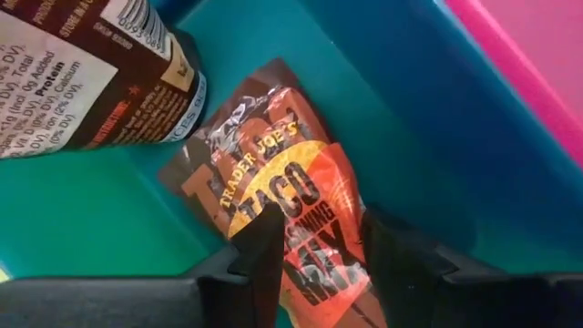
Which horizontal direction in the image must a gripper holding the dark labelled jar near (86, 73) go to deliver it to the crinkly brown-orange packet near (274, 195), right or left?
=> Right
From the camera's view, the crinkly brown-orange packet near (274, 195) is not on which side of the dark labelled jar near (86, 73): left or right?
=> Left
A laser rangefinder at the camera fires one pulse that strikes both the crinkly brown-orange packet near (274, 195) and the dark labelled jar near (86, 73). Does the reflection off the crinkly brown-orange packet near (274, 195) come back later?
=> Yes
